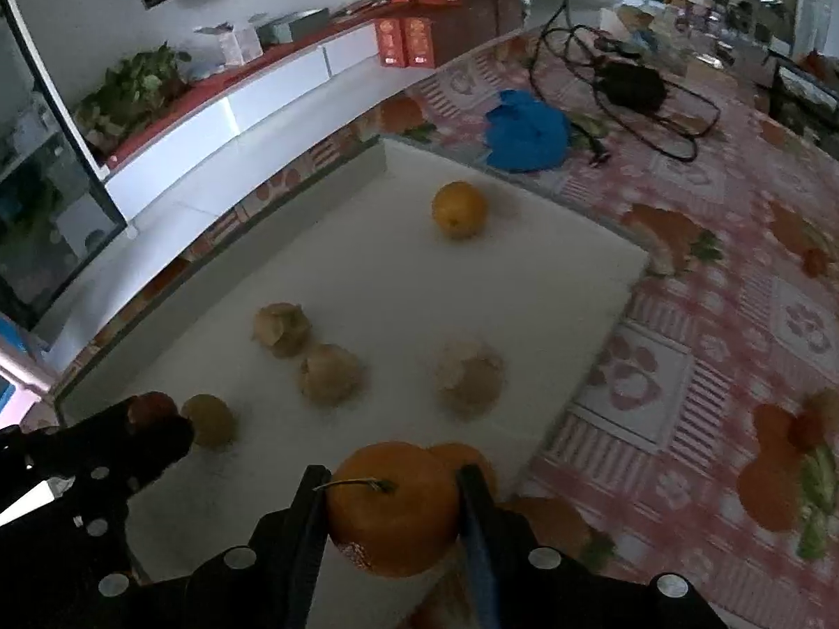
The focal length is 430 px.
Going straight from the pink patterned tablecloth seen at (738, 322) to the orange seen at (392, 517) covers 24.4 cm.
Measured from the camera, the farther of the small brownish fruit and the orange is the small brownish fruit.
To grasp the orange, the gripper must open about 3.2 cm.
